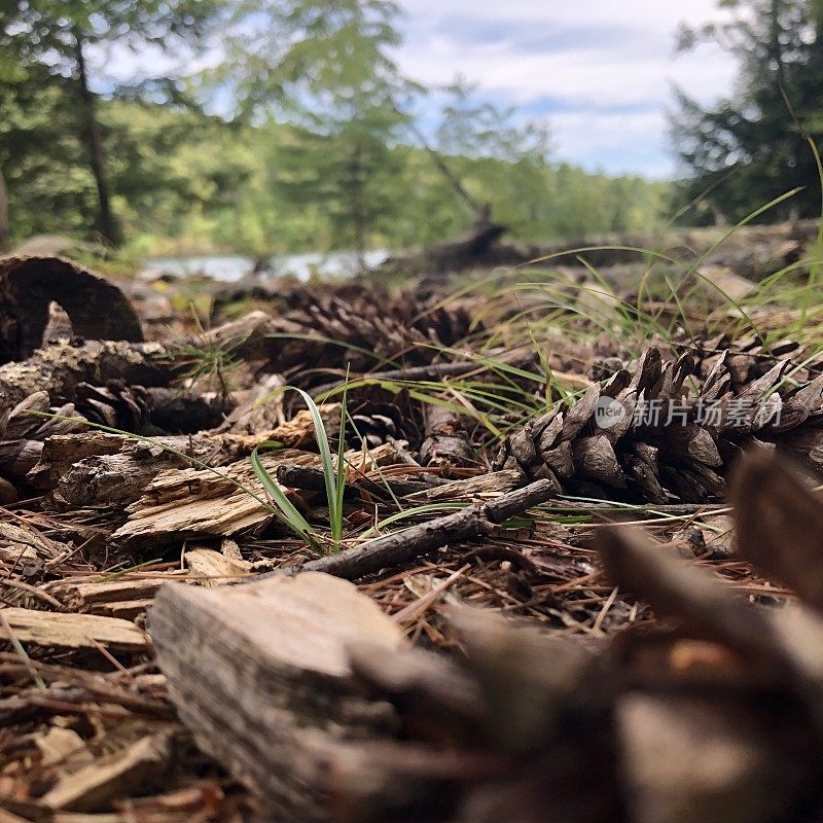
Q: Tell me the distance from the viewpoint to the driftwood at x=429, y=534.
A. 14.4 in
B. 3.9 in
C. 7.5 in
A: A.
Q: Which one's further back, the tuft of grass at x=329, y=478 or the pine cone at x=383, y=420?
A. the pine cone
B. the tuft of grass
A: A.
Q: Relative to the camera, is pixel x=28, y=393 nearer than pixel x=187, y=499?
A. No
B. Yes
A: A.
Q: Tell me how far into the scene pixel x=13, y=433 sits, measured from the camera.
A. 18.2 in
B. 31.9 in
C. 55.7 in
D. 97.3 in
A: A.
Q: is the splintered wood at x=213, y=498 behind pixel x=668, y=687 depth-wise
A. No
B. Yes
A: B.
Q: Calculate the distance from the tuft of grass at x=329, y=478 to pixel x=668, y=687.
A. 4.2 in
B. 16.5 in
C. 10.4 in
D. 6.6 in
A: D.
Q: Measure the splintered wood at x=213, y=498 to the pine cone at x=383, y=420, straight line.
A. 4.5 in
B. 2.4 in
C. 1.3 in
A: A.
